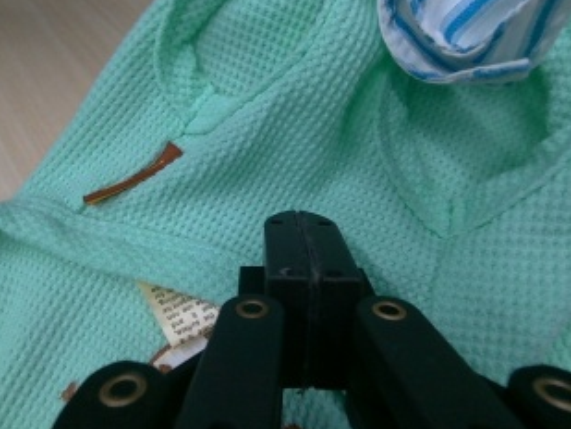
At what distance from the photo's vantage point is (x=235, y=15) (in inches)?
5.22

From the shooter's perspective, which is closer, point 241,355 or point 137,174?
point 241,355

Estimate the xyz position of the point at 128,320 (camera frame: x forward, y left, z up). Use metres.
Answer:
(0.110, 0.044, -0.030)

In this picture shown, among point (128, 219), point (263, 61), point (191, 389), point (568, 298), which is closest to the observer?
point (191, 389)

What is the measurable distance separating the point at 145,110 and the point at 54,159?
3.6 centimetres

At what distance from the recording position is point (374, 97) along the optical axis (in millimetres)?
115

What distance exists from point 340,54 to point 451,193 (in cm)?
5.3

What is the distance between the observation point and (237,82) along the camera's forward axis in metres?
0.136

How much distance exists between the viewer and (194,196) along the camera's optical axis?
0.101 m

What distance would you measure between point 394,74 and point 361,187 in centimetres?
4.5

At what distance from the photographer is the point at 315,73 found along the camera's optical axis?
0.120 m

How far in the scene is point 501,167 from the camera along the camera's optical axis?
10.0 centimetres

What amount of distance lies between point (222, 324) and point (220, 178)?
46mm

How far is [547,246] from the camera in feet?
0.292

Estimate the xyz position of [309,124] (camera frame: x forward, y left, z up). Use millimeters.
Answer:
(102, -6, 23)

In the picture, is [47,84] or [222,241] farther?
[47,84]

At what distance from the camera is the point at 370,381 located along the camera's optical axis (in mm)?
64
